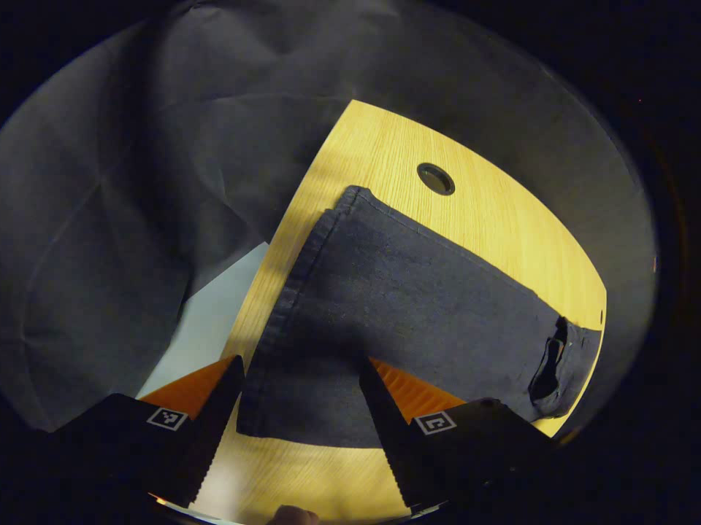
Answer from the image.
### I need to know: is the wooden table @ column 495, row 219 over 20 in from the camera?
No

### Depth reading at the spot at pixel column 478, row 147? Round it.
14 in.

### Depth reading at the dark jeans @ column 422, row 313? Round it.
About 8 in from the camera.

